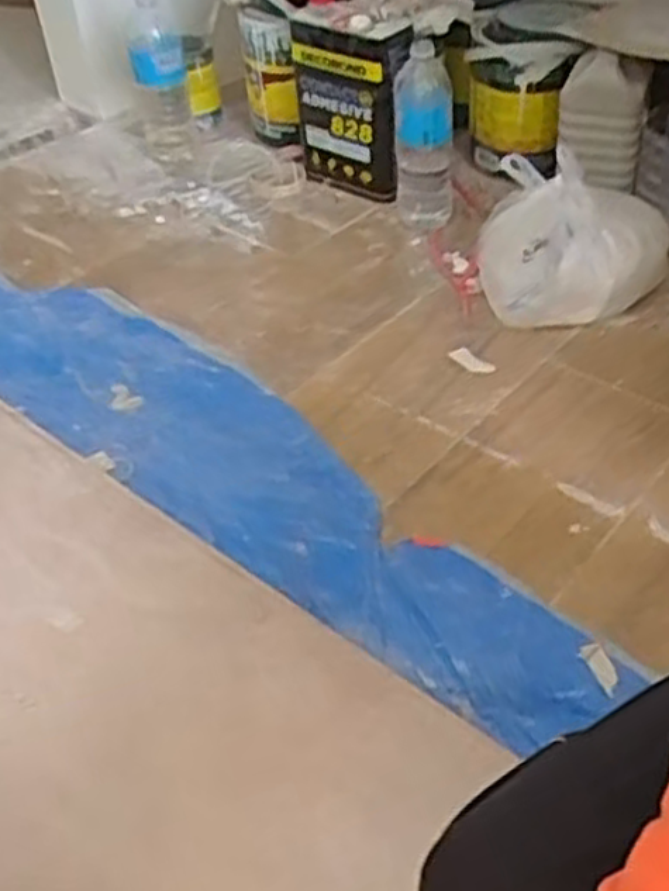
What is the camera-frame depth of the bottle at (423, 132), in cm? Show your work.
Opposite edges: (422, 38), (428, 228)
True size parallel to the image plane ≈ 26.1 cm
Size in the image = √((428 - 422)² + (228 - 38)²) = 190 px
Focal length ≈ 980 px
Distance = focal length × true size / size in the image = 980 × 26.1 / 190 = 134.6 cm
